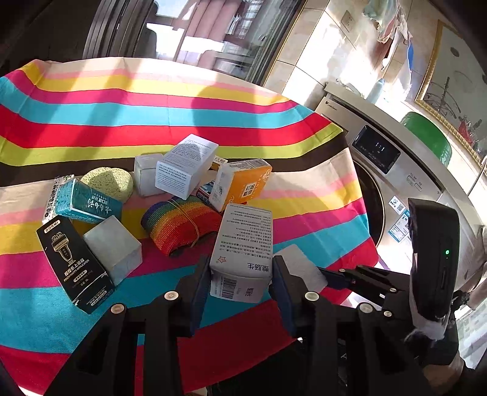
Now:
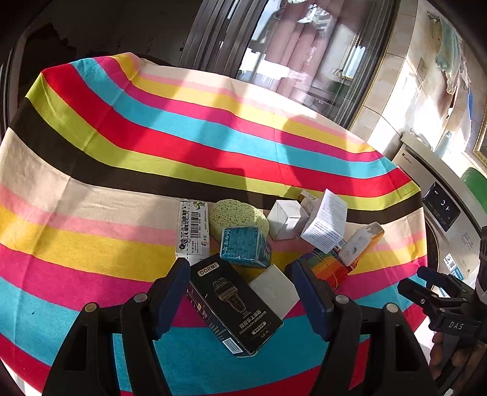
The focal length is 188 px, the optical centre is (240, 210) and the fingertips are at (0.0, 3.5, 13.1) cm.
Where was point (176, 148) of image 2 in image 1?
[69, 135]
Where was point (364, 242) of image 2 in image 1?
[226, 179]
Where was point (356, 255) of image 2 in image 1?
[224, 196]
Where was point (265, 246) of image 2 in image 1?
[95, 197]
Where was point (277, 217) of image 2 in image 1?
[137, 173]
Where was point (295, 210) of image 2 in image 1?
[152, 161]
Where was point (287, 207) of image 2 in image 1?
[144, 160]
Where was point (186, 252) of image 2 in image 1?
[48, 219]
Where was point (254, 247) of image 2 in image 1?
[70, 196]
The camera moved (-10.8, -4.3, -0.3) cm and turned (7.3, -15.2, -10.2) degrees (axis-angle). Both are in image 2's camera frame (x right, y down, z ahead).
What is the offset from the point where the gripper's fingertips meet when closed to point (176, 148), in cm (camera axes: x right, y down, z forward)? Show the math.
Same point in image 1: (69, 135)
Lens distortion: too large to triangulate
Depth ≈ 31.2 cm
Right of the camera ≈ -11.4 cm
Down from the camera ≈ -11.2 cm
From the fingertips = (right, down, depth) − fingertips = (-11.4, -11.2, 31.2) − (0.0, 3.5, 13.1) = (-11.4, -14.7, 18.1) cm
Would closing now pinch that exact spot? no
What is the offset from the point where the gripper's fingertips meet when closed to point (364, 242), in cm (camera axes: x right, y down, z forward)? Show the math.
Same point in image 1: (226, 179)
Lens distortion: too large to triangulate
Depth ≈ 18.7 cm
Right of the camera ≈ 14.9 cm
Down from the camera ≈ 3.9 cm
From the fingertips = (right, down, depth) − fingertips = (14.9, 3.9, 18.7) − (0.0, 3.5, 13.1) = (14.9, 0.4, 5.6) cm
Would closing now pinch that exact spot? no
